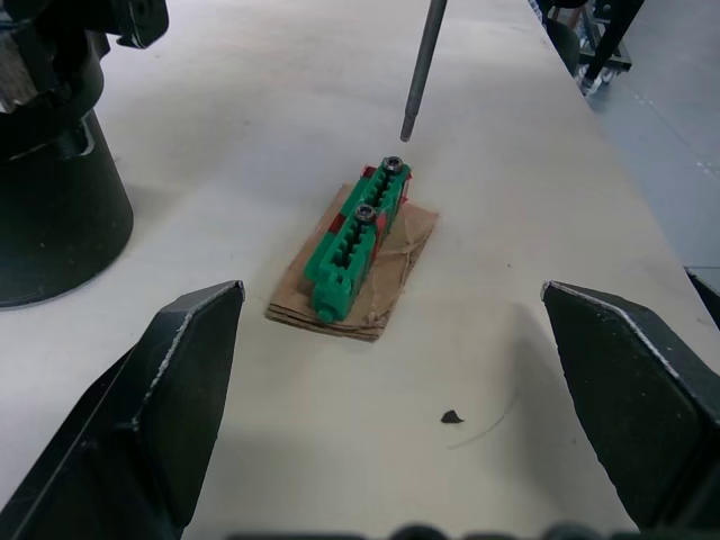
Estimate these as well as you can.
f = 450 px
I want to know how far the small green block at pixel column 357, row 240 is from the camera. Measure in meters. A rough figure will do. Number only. 0.11
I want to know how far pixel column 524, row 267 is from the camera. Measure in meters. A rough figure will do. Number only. 0.12
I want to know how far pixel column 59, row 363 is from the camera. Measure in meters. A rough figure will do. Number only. 0.09
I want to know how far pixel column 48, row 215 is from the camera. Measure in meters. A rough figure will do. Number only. 0.09
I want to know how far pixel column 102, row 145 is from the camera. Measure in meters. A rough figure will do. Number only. 0.10
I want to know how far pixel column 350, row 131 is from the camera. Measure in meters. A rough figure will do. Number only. 0.15
